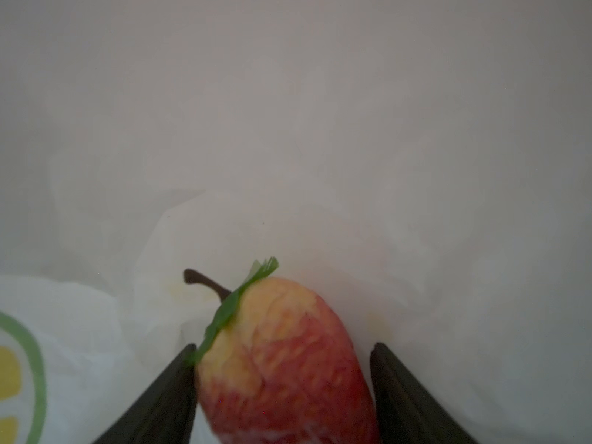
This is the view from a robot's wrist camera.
What depth does the camera see the peach @ (x=279, y=369) at?

0.075 metres

depth of the spot at pixel (x=298, y=291)

0.089 metres

Which lies at the greater depth: the spot at pixel (x=217, y=399) or the spot at pixel (x=515, y=99)?

The spot at pixel (x=515, y=99)

what is distance of the spot at pixel (x=407, y=44) to the camera

0.139 metres

Between the spot at pixel (x=502, y=409) and the spot at pixel (x=428, y=172), how much farther out is the latter?

0.028 metres

